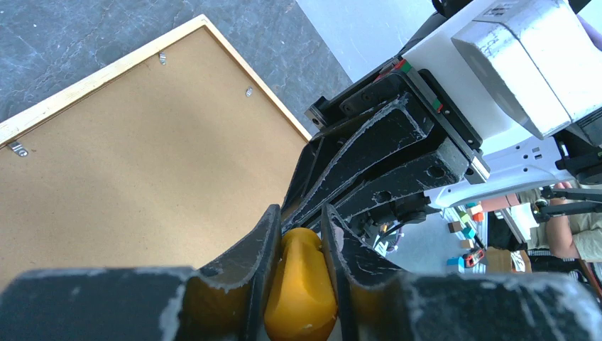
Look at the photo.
Measured sideways from the fingers, the position of the small metal clip located at (15, 145) is 268 millimeters left.
Along the tool axis, the small metal clip located at (15, 145) sits beyond the tool tip by 120 millimeters.
